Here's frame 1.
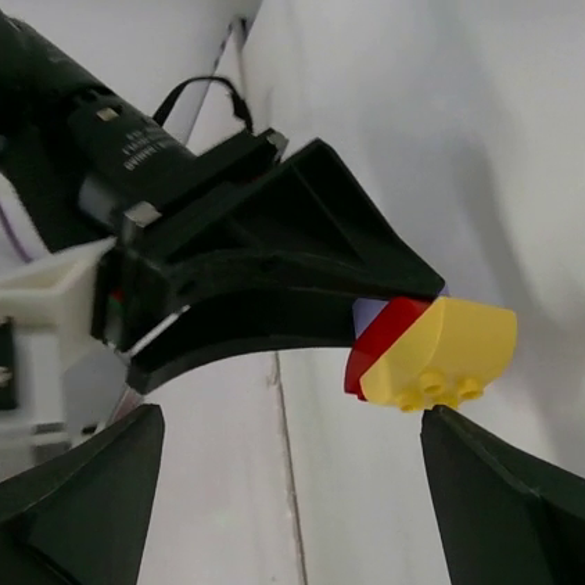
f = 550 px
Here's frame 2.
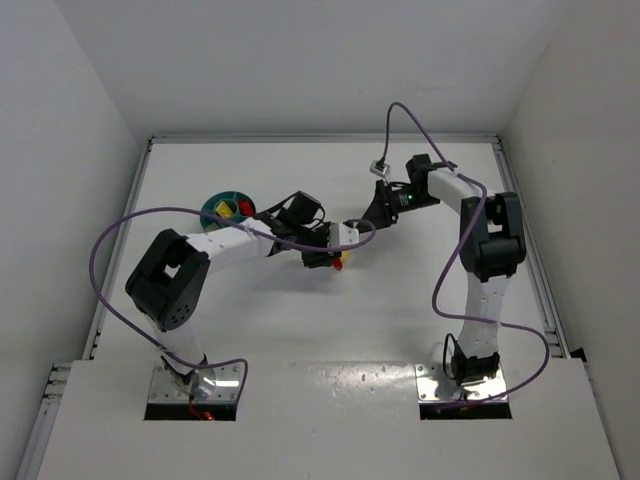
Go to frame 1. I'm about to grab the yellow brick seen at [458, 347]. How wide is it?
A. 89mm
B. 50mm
B
